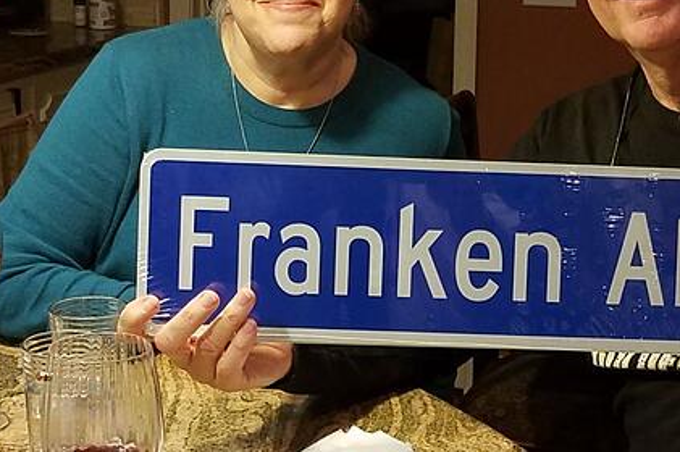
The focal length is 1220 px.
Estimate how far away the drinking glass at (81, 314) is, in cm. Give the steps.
Edges: (49, 314), (121, 312)
Actual size ≈ 6.9 cm
Size in pixels = sqrt((121 - 49)^2 + (314 - 312)^2) = 72 px
Distance from the camera = focal length * actual size / size in pixels = 1220 * 6.9 / 72 = 116.9 cm
